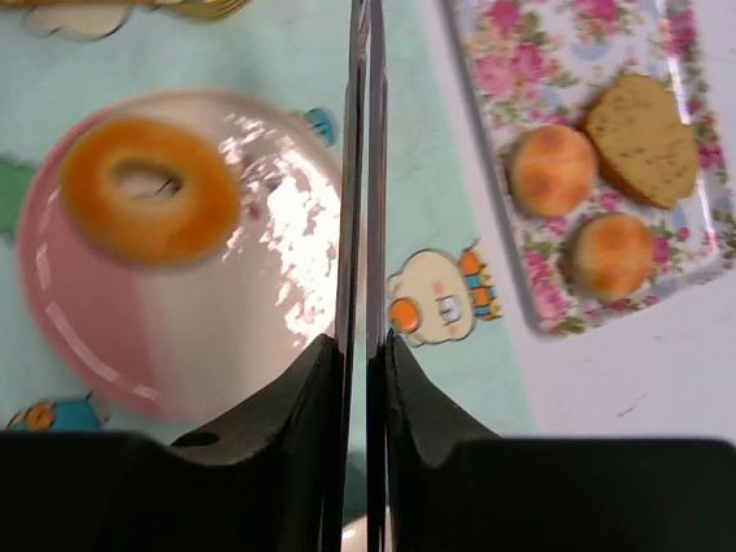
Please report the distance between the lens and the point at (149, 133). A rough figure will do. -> approximately 0.29 m
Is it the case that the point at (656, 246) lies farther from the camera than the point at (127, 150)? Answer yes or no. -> yes
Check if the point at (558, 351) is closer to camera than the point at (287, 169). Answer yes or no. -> no
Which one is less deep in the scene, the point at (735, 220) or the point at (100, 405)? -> the point at (100, 405)
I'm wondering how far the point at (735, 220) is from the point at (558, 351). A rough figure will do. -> approximately 0.20 m
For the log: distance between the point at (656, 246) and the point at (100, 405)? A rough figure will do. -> approximately 0.44 m
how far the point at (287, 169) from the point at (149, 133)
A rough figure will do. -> approximately 0.09 m
